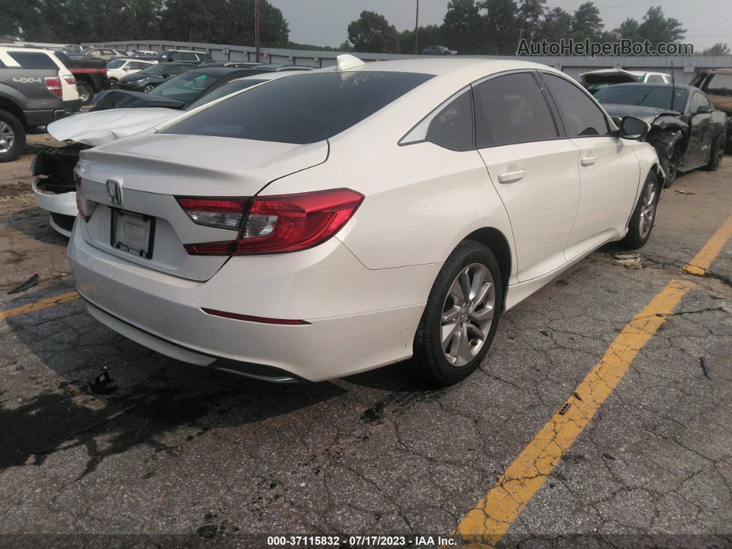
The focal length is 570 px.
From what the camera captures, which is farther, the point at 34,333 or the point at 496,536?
the point at 34,333

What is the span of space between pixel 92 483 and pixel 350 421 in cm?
110

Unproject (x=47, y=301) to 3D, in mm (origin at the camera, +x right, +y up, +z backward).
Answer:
(-2226, -188, -3994)

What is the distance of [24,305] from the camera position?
12.9 feet

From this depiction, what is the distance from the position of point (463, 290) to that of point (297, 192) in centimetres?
109

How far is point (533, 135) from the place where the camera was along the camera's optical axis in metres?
3.39

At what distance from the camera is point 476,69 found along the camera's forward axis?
3174 mm

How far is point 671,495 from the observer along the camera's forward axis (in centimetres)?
224

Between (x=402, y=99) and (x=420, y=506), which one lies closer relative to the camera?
(x=420, y=506)

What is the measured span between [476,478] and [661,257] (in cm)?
388

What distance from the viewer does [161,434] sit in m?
2.54

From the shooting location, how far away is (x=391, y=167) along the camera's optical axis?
2.40 metres

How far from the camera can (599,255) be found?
5.32 metres

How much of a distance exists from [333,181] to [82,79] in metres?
18.2

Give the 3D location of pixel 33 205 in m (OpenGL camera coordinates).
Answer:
(-3.90, 0.81, -6.70)

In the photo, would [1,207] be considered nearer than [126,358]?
No

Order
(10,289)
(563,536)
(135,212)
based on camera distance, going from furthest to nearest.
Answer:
(10,289) → (135,212) → (563,536)

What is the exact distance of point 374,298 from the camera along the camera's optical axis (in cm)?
234

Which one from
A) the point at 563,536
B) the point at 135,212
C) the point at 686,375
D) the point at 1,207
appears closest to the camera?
the point at 563,536

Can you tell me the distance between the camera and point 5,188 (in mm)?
7367

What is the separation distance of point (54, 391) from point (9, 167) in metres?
7.32

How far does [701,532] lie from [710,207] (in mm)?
6639

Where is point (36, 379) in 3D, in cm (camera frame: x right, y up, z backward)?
(-171, -54, -297)
